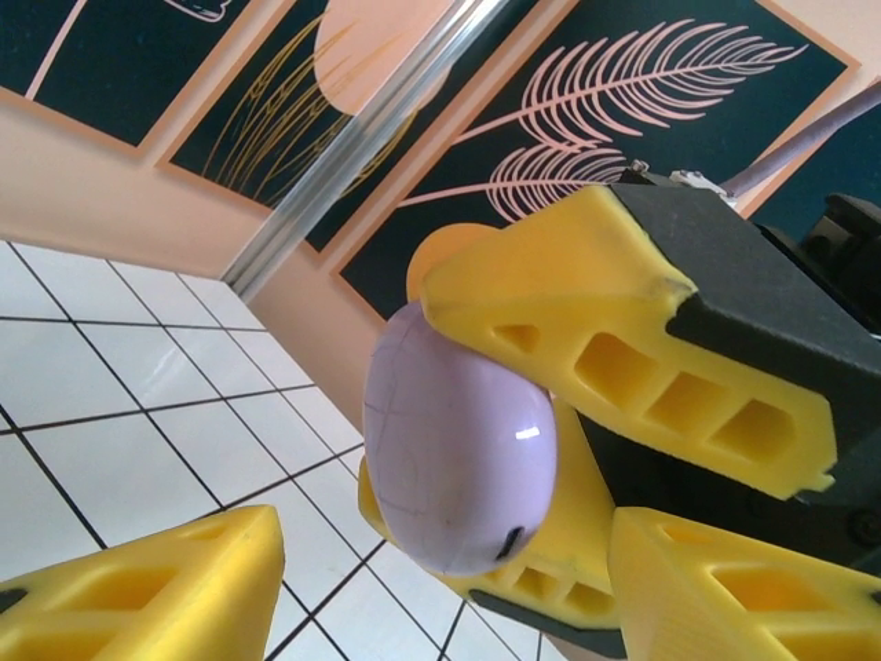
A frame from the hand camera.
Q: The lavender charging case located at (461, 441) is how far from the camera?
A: Around 3.2 inches.
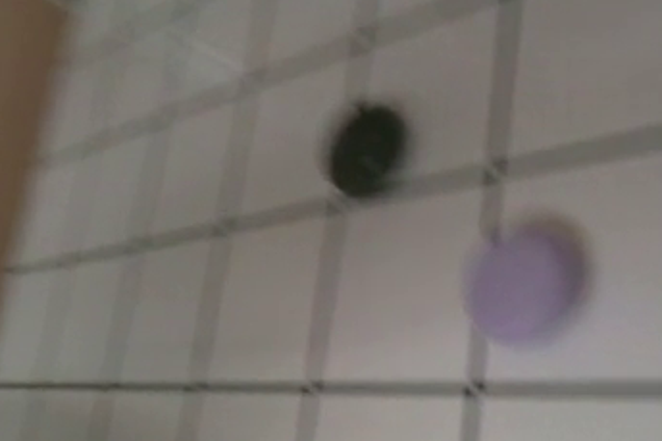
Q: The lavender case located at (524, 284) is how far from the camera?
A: Around 11.7 inches.
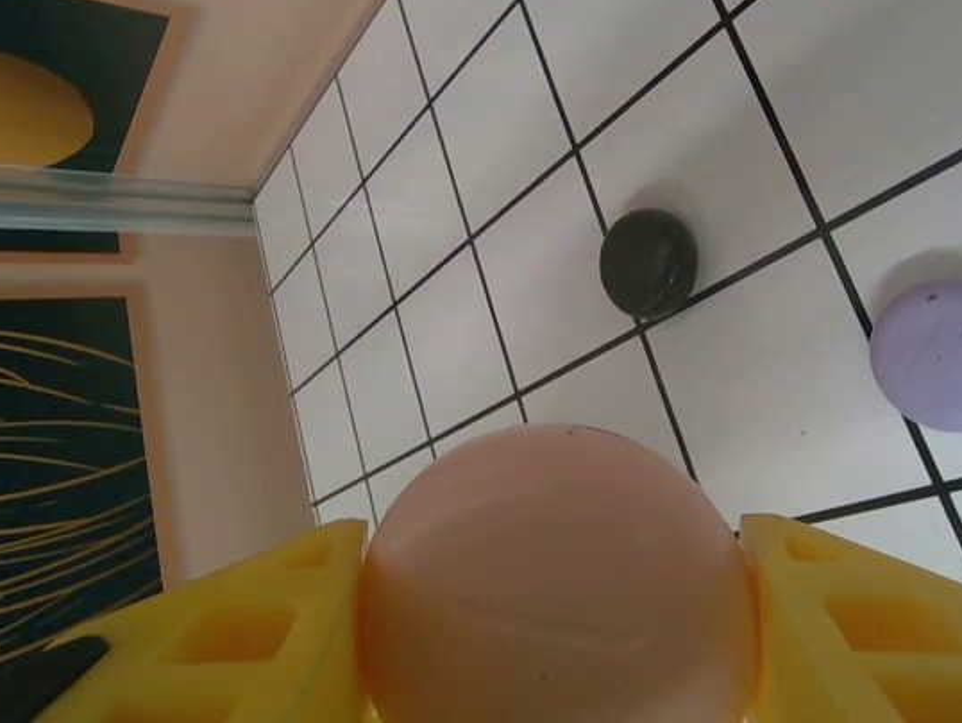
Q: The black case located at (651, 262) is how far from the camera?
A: Around 12.1 inches.
